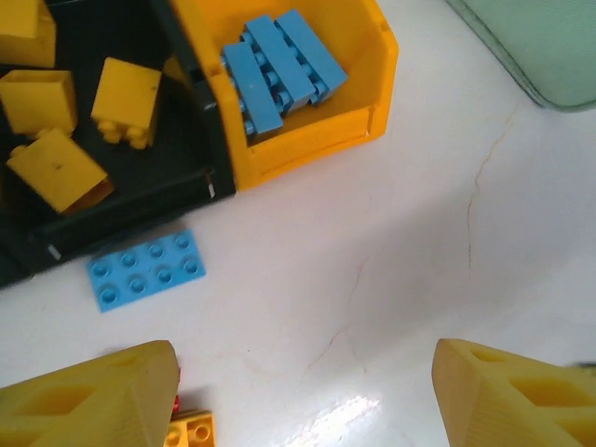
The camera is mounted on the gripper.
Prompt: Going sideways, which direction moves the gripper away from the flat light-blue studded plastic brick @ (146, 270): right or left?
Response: Right

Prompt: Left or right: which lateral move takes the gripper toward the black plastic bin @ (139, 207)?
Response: Left

